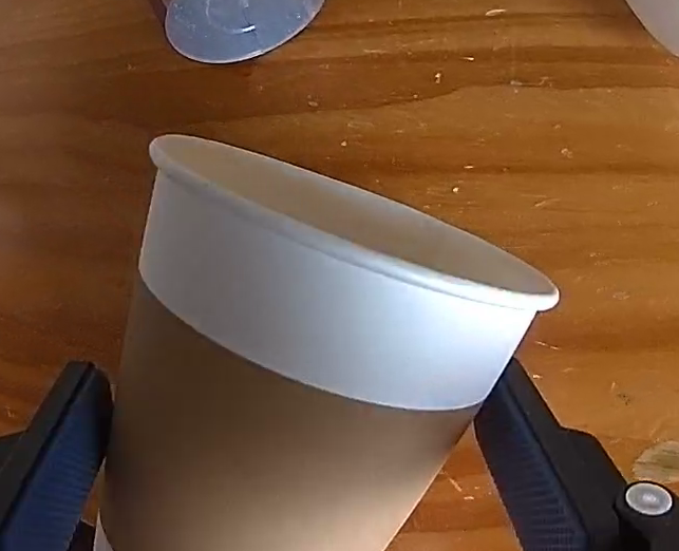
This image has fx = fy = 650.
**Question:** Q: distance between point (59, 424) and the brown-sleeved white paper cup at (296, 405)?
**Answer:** Straight line: 3.8 cm.

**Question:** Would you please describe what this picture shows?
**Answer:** A white and brown paper cup is held tilted between two dark gripper fingers above a wooden surface, with parts of a clear object and a pale object at the top edge.

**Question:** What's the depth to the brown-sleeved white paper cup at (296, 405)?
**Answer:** The depth is 8.1 cm.

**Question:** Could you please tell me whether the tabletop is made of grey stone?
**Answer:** No, the tabletop looks like brown wood with visible grain.

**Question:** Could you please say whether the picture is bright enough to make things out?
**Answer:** Yes, it is bright enough.

